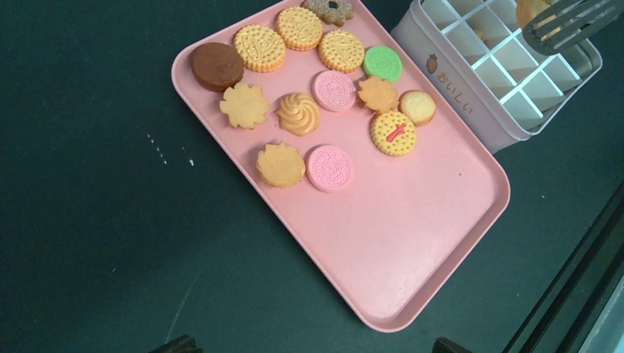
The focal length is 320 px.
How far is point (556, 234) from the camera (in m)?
0.35
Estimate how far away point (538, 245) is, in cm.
33.9
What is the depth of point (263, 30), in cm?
30.3
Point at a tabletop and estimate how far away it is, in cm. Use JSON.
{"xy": [88, 184], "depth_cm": 24.3}
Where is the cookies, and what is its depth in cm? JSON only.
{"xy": [335, 90], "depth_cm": 31.3}
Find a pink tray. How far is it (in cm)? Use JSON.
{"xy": [412, 243], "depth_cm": 29.8}
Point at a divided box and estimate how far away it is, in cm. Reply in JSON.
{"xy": [471, 88], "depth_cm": 31.8}
